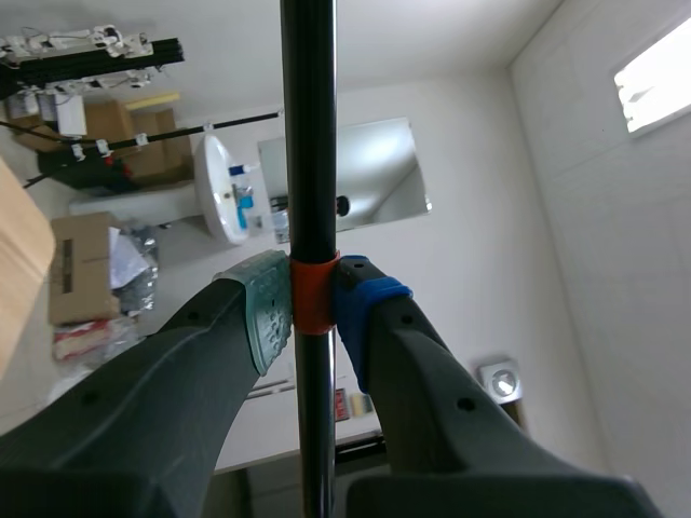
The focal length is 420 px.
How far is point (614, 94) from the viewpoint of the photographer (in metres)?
1.845

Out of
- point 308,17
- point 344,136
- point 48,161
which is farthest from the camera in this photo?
point 344,136

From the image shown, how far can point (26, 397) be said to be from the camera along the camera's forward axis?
1.575 meters

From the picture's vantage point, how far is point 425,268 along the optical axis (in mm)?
2539

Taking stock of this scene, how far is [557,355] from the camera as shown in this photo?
2567mm

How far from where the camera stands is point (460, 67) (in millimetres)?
2509

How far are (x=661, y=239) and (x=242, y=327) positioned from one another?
2.145 meters

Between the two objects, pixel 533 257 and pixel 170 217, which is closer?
pixel 170 217

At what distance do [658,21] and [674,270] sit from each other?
0.978 meters

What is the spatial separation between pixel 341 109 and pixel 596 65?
52.64 inches

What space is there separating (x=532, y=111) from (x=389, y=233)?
111.8 cm

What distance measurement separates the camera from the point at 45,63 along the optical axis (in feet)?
4.975

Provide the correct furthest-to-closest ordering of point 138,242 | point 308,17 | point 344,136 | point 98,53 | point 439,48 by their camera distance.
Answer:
point 344,136 > point 439,48 > point 138,242 > point 98,53 > point 308,17

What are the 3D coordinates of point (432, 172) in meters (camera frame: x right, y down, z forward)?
(0.489, -0.516, 2.577)

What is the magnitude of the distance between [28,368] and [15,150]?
34.48 inches

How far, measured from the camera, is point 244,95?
7.452ft

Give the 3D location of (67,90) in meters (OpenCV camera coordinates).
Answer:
(-1.151, -0.675, 1.686)

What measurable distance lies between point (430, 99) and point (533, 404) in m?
1.962

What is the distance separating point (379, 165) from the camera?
8.452ft

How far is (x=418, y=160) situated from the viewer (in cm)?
256.7

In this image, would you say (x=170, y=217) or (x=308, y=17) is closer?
(x=308, y=17)

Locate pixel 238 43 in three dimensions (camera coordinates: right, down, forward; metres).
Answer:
(-0.499, -0.933, 1.835)

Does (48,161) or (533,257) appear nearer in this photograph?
(48,161)
